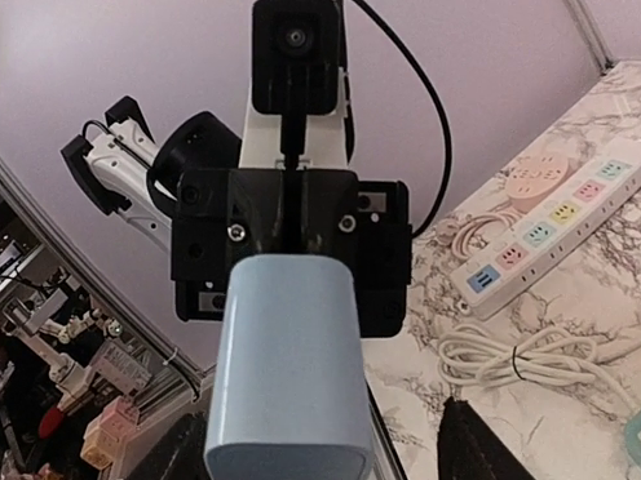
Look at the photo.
Up or down, going by the wrist camera, to point the end effector at the adapter at (290, 380)?
Up.
please estimate depth for the adapter at (290, 380)
A rough figure will do. Say it as you would aloud.
Three inches.
